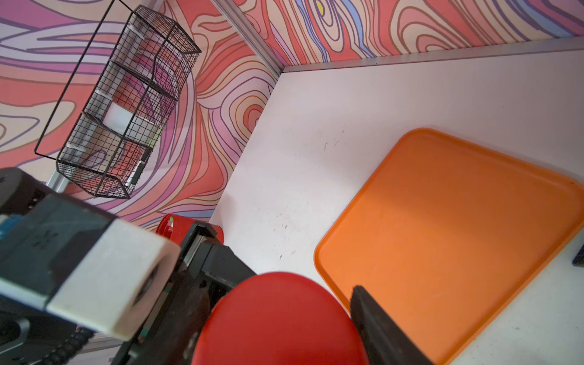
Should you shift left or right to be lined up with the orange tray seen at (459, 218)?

right

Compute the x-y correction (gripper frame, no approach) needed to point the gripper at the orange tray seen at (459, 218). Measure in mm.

right: 256 mm; down: 88 mm

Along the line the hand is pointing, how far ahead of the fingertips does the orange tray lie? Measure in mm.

183 mm

